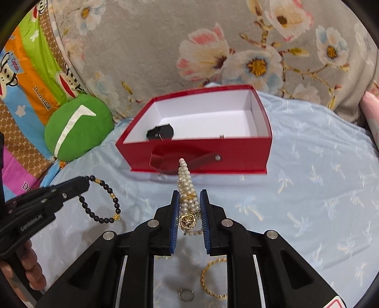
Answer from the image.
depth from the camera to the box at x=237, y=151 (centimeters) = 24.4
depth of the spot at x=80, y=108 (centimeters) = 49.5
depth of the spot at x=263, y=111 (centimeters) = 26.1
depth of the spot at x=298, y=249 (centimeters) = 14.1
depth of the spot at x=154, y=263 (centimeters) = 17.7
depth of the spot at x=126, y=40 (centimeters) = 33.1
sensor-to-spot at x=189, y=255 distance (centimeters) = 18.1
